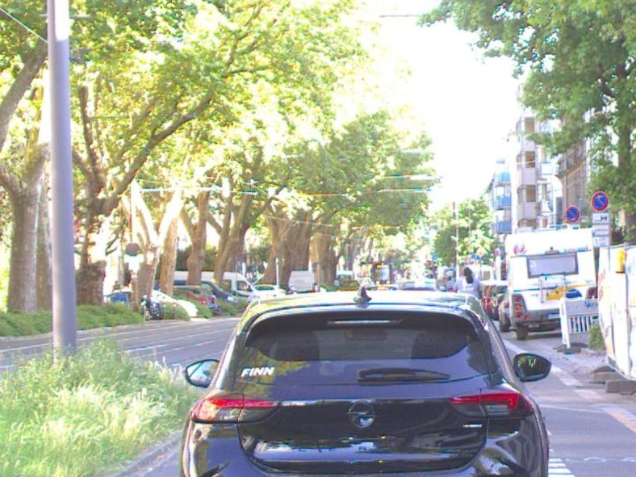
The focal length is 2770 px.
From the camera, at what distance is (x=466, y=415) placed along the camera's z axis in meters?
11.9

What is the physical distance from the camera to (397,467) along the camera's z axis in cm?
1192

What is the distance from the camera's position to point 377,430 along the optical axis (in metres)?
11.9

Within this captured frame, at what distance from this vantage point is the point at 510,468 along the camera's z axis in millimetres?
11797

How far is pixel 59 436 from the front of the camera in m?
20.5

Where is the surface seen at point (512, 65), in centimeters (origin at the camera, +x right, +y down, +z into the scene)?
(395, -350, 5628)

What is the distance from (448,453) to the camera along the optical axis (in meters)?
11.8

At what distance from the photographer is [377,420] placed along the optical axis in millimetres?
11891

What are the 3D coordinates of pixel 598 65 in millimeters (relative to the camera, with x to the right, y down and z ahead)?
(5522, -3388, 54364)

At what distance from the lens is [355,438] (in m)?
11.9

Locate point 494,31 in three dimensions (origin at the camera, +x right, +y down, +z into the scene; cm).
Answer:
(343, -400, 5384)

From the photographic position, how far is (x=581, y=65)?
182ft
